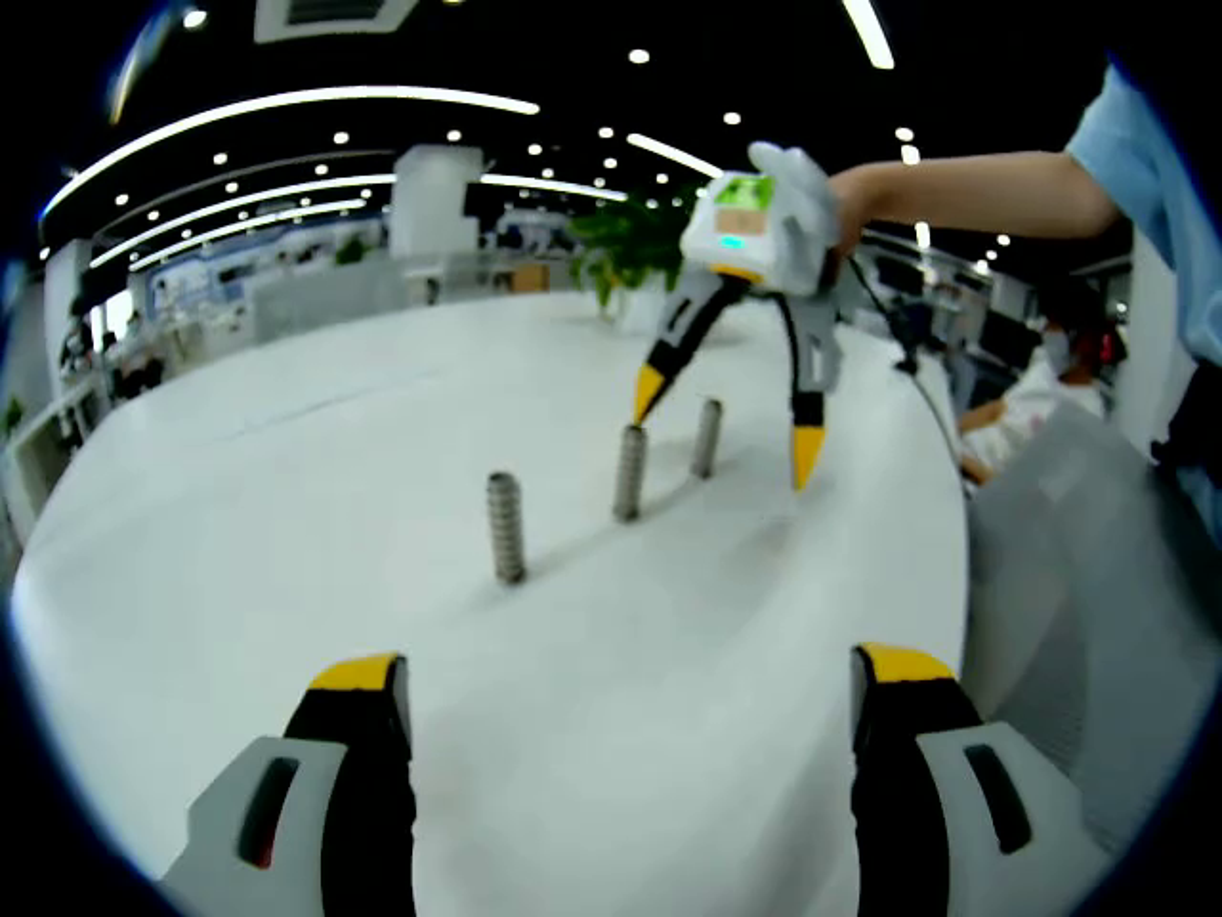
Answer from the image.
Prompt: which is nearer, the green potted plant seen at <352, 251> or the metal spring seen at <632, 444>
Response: The metal spring.

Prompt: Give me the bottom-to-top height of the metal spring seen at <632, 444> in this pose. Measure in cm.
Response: About 5.5 centimetres.

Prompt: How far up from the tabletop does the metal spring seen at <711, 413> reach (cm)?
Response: About 5.2 centimetres.

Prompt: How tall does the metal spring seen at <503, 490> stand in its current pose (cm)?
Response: About 5.9 centimetres.

